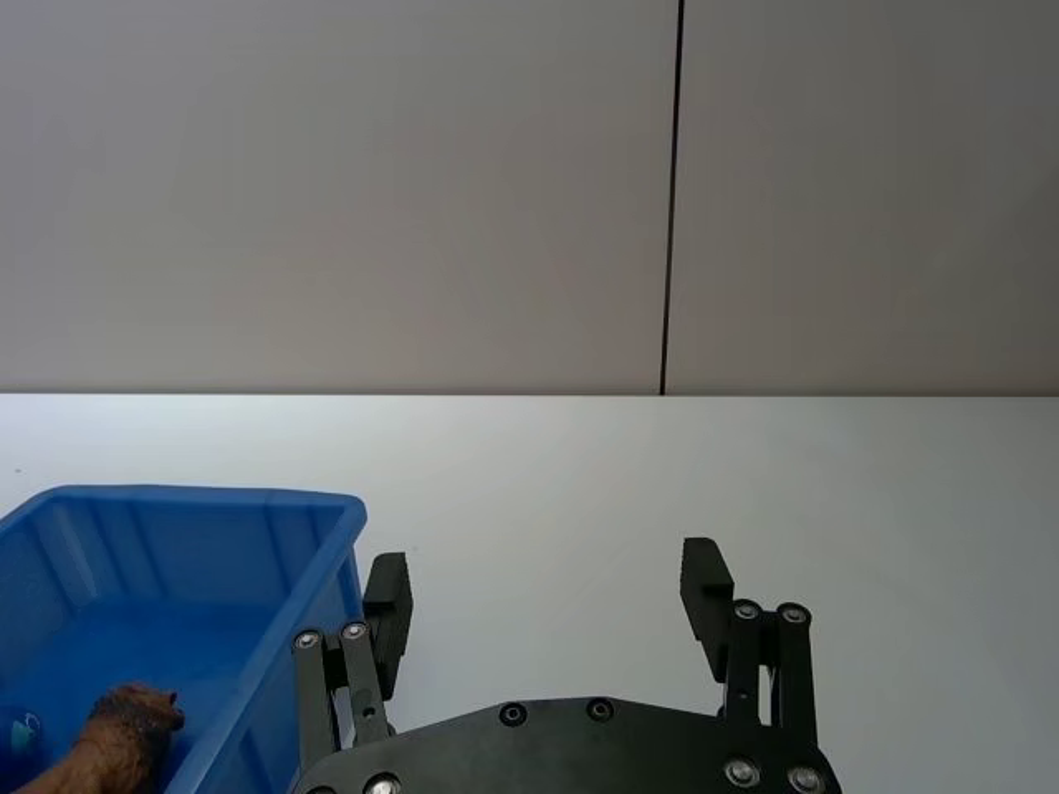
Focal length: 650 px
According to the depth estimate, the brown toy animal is 245 mm from the camera.
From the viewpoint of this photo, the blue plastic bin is 350 mm away.
